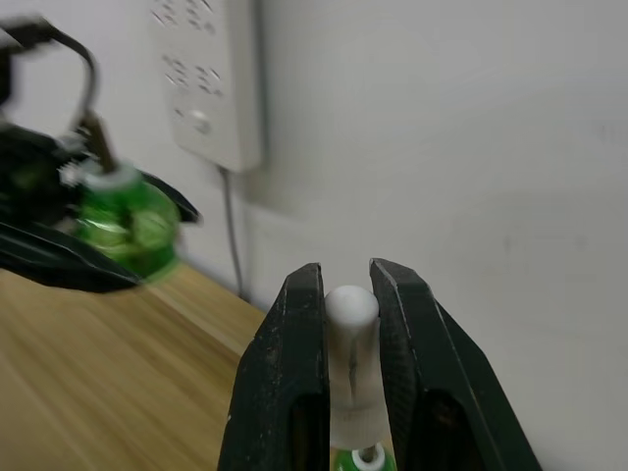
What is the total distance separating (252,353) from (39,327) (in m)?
0.445

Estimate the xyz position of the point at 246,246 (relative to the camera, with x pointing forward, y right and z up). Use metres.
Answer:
(0.404, -0.071, -0.015)

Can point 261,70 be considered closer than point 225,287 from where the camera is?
Yes

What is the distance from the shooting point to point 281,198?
13.19 inches

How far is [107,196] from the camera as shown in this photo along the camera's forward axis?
0.163 m

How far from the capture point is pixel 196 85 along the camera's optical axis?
273 mm

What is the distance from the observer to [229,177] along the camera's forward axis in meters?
0.360

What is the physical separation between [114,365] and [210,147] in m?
0.235

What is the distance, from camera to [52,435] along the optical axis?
315 mm

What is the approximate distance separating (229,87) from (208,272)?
283 millimetres

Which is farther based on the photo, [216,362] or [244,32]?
[216,362]

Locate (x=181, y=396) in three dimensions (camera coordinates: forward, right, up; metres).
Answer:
(0.343, -0.120, -0.148)

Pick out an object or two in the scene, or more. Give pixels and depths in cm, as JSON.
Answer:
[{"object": "small white mosquito repellent heater", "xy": [351, 306], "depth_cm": 8.7}]

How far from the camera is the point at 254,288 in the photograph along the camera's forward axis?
43.4cm

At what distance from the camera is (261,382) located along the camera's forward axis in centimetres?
6.2

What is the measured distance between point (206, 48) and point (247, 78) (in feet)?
0.104

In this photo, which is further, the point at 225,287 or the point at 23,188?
the point at 225,287

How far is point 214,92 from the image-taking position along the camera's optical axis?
0.266 metres
